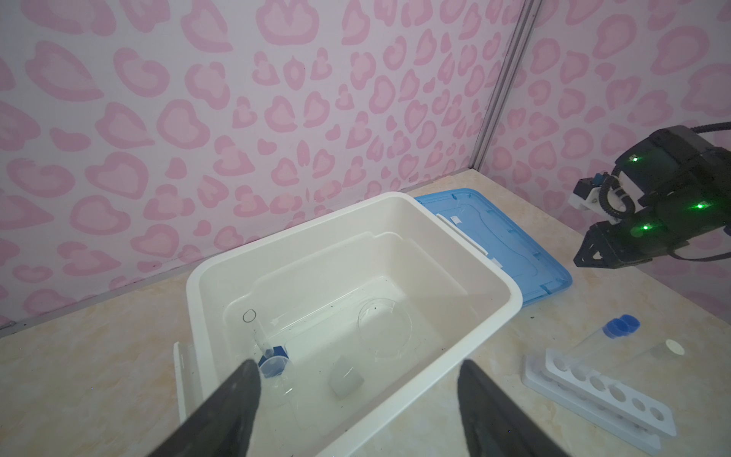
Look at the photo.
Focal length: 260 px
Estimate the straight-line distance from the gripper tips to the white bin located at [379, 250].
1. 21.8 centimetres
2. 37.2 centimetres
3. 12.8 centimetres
2.

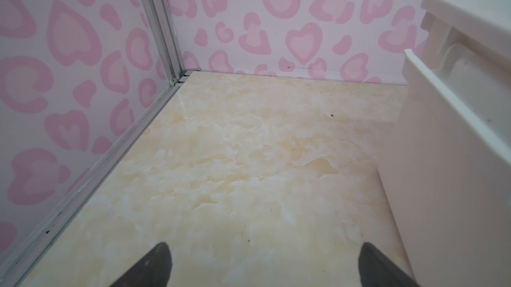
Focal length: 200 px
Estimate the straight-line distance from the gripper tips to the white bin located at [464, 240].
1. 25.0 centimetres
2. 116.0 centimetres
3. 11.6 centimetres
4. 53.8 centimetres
3.

